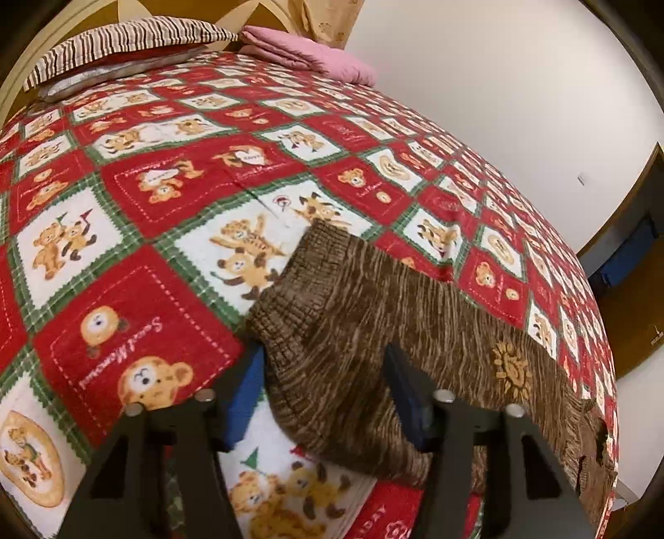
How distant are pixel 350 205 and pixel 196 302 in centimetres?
16.0

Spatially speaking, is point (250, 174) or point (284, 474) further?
point (250, 174)

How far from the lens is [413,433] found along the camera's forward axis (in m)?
0.068

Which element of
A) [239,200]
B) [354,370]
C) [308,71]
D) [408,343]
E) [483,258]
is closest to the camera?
[354,370]

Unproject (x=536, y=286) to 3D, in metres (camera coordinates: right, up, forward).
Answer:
(0.294, -0.006, 0.261)

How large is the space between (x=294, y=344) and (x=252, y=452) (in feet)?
0.181

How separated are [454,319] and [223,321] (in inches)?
5.98

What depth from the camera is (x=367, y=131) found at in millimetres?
365

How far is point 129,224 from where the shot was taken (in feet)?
0.394

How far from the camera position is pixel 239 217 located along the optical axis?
0.160m

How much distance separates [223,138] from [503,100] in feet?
6.182

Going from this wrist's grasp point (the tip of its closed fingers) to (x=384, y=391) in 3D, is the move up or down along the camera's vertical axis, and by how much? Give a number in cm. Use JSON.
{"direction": "down", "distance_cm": 2.0}

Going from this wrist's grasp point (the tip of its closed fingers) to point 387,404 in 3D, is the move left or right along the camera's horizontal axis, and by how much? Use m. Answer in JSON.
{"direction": "right", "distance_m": 0.032}

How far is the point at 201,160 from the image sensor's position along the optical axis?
0.593ft

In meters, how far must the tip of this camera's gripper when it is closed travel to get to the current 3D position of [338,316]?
0.020

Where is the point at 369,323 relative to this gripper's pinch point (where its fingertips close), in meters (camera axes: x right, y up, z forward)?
(0.026, 0.011, 0.012)

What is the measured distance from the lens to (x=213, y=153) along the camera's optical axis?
19.3 cm

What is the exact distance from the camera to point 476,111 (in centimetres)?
117.4

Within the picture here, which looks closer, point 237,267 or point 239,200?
point 237,267

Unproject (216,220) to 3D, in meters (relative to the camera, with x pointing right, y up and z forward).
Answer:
(-0.070, 0.040, 0.150)

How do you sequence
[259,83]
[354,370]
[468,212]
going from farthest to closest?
[259,83]
[468,212]
[354,370]

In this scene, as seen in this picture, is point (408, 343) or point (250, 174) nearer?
point (408, 343)

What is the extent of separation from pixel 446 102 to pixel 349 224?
5.664 feet

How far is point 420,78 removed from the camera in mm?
1178

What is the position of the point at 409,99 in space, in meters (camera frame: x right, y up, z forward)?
(0.576, 1.233, 1.315)

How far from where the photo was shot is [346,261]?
167 millimetres

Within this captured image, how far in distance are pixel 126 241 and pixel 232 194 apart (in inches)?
3.32
